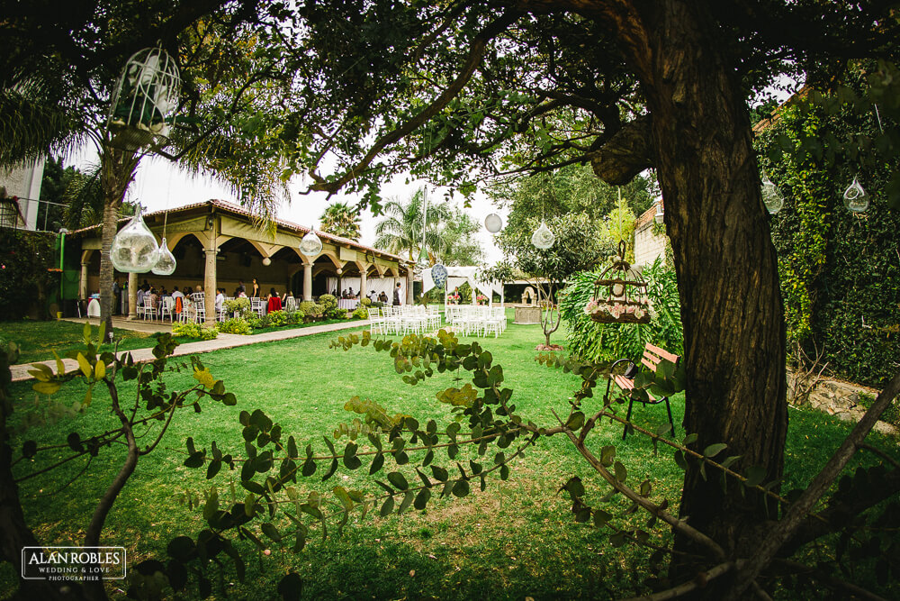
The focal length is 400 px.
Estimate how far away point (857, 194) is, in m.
4.324
